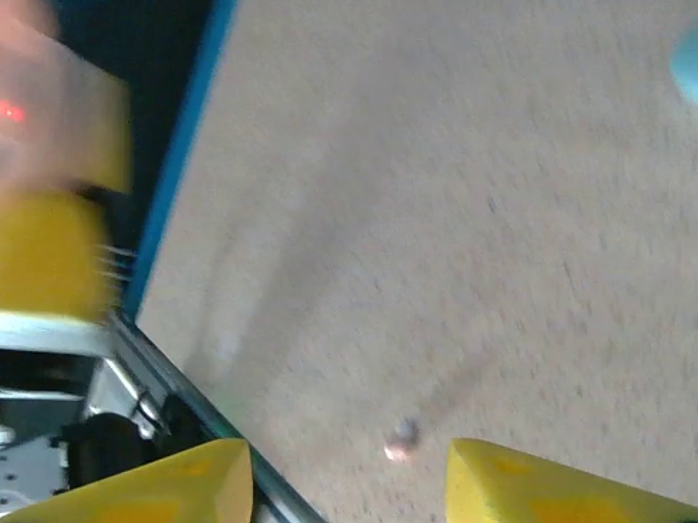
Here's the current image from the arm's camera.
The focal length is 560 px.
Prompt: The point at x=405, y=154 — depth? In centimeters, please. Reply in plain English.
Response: Roughly 45.7 cm.

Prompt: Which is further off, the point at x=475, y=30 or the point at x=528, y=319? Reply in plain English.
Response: The point at x=475, y=30, by depth.

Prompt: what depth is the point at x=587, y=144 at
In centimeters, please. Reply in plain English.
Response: Estimated at 35.1 cm.

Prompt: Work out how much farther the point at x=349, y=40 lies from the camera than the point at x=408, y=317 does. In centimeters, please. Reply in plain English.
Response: 10.5 cm farther.

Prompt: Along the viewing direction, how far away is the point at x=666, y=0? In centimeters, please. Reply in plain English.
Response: I'd say 33.2 cm.

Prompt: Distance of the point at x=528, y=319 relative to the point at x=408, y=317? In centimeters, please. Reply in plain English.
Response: Just about 9.6 cm.

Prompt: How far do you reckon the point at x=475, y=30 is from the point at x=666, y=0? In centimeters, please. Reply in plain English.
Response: Estimated: 13.4 cm.

